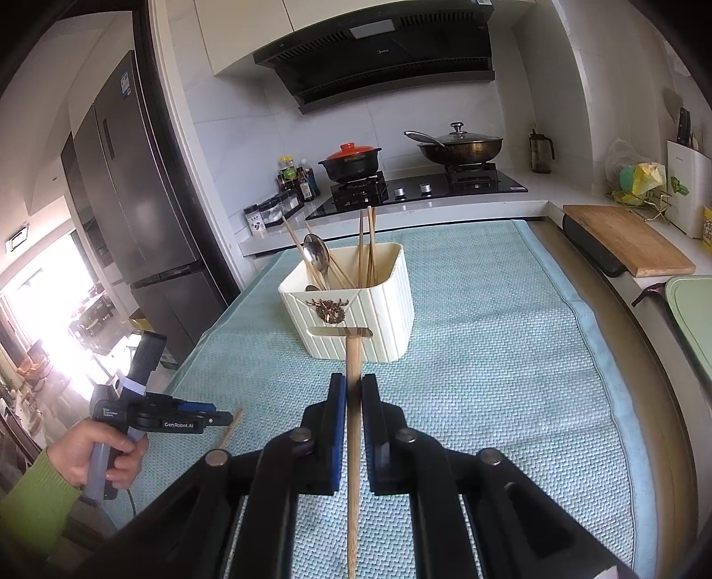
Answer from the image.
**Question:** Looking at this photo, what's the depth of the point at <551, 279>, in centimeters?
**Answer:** 40.9

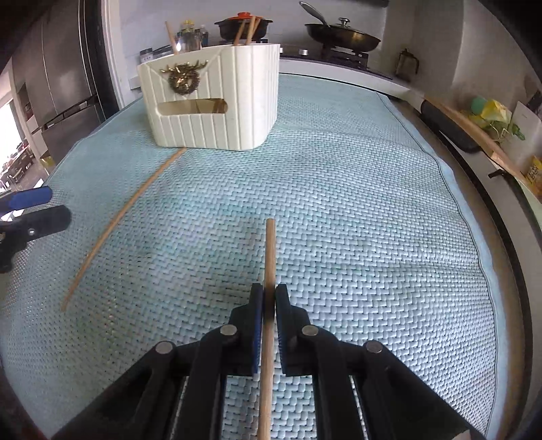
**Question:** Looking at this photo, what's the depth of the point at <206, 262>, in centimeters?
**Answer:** 14.4

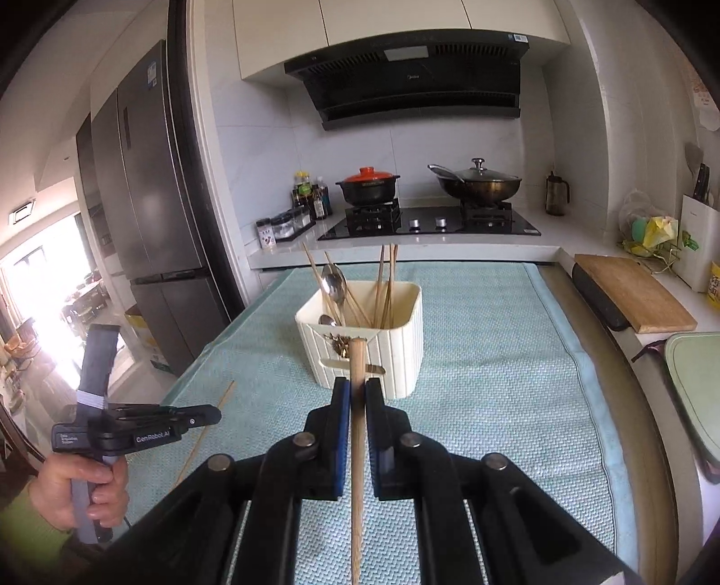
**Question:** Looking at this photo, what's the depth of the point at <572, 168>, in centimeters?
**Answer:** 73.1

